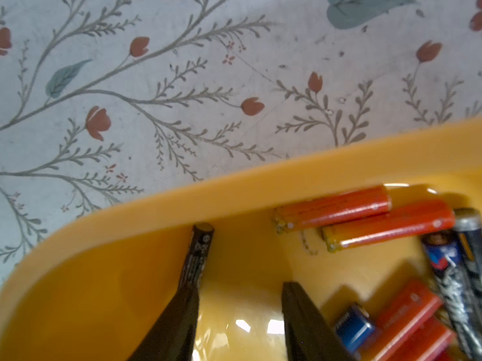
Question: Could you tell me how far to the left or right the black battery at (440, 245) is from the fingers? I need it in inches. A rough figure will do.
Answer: Close to 3 in right.

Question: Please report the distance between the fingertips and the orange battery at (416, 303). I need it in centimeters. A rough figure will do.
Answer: About 6 cm from the orange battery at (416, 303).

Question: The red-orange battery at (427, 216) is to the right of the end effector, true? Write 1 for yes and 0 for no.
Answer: 1

